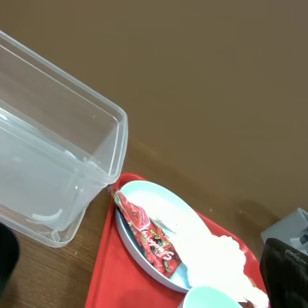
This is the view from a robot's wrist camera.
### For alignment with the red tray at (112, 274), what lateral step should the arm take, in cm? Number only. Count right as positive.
-1.7

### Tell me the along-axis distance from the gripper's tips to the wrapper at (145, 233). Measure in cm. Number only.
20.5

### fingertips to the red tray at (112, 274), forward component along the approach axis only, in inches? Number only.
5.7

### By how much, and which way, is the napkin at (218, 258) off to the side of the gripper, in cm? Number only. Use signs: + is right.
+12.0

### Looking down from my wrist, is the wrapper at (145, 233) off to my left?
no

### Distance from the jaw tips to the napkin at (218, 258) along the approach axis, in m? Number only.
0.199

